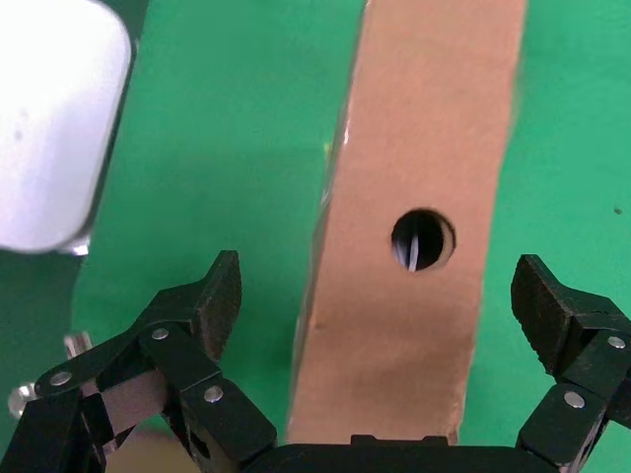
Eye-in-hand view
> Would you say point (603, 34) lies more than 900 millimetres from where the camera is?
no
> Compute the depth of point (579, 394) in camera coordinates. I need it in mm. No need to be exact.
around 81 millimetres
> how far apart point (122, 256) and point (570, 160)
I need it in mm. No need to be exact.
around 428 millimetres
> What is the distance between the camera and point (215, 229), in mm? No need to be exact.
around 401 millimetres
